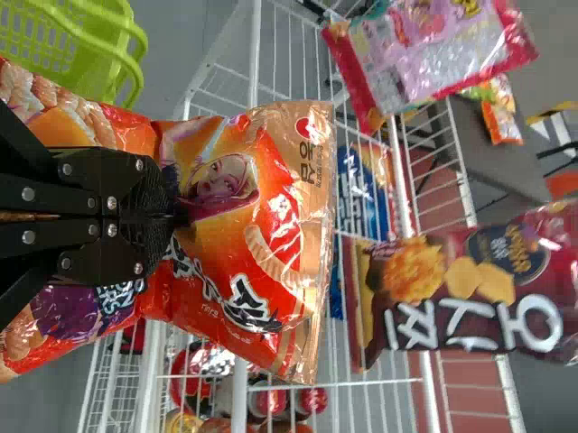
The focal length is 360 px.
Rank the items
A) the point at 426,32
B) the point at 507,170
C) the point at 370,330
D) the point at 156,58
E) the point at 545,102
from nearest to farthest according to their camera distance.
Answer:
the point at 370,330, the point at 426,32, the point at 507,170, the point at 156,58, the point at 545,102

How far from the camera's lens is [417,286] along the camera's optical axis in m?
0.360

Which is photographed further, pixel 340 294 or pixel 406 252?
pixel 340 294

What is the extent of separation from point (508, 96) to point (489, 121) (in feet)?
0.750

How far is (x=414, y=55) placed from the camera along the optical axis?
472 mm

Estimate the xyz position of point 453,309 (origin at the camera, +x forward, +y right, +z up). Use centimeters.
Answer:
(33.9, 15.4, -9.2)

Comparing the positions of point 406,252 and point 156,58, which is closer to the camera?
point 406,252

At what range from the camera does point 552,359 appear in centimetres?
31.1

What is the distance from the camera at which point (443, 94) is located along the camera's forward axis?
47.1cm

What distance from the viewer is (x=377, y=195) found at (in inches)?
20.16

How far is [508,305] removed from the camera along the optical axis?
32.4cm

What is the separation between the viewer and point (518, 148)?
1.389 meters

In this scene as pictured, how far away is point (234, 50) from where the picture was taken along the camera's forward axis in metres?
1.873

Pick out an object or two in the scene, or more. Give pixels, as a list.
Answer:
- crinkled orange bag [244, 261]

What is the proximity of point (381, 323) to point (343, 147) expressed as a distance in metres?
0.288

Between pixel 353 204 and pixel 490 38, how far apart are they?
10.70 inches

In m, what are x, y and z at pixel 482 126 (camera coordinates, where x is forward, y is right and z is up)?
(1.256, 0.674, 0.313)

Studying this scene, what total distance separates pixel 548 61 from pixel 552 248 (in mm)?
1885
